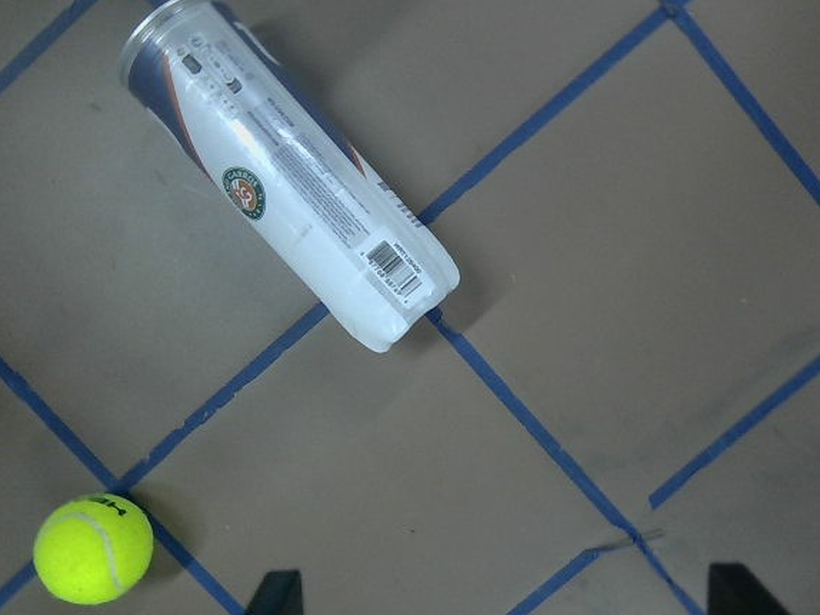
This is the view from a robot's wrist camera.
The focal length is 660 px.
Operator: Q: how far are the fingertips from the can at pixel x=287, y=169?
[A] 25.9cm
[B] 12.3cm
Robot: [A] 25.9cm
